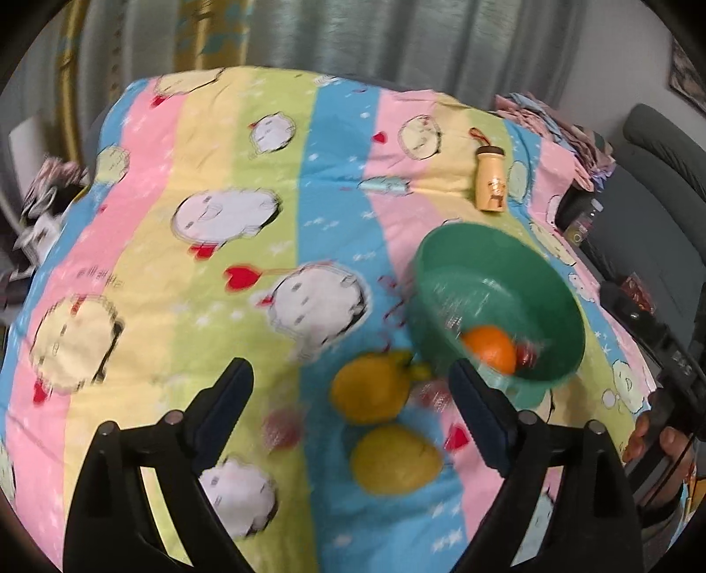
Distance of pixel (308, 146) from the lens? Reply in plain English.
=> In camera coordinates, pixel (308, 146) has a depth of 0.434 m.
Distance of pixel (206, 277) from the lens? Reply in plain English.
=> In camera coordinates, pixel (206, 277) has a depth of 0.270 m.
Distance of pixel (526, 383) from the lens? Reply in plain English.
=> In camera coordinates, pixel (526, 383) has a depth of 0.162 m.
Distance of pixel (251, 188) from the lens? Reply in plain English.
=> In camera coordinates, pixel (251, 188) has a depth of 0.415 m.
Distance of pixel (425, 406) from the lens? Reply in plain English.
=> In camera coordinates, pixel (425, 406) has a depth of 0.212 m.
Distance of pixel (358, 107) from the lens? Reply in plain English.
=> In camera coordinates, pixel (358, 107) has a depth of 0.421 m.
